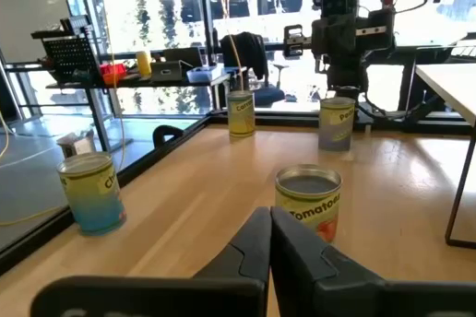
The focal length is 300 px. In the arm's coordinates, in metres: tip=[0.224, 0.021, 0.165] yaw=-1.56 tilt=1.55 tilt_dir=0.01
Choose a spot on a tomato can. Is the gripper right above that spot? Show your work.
Tomato can: pixel (309, 199)
Going straight down, the gripper lands: below the image
Error right in the image ≈ 0.053 m
Error up in the image ≈ 0.156 m
Image right, in the arm's axes = (cos(yaw), sin(yaw)) = (cos(-1.56), sin(-1.56)) = (0.011, -1.000)
Image up, in the arm's axes = (-sin(yaw), cos(yaw)) = (1.000, 0.011)
Move = error right * image right + error up * image up = 0.053 * (0.011, -1.000) + 0.156 * (1.000, 0.011) = (0.157, -0.051) m
Goal = tip + move = (0.224, 0.021) + (0.157, -0.051) = (0.381, -0.030) m
Distance to move = sqrt(0.157^2 + (-0.051)^2) = 0.165 m
Lined up (within 0.02 m)? 0.165 >= 0.02, so no
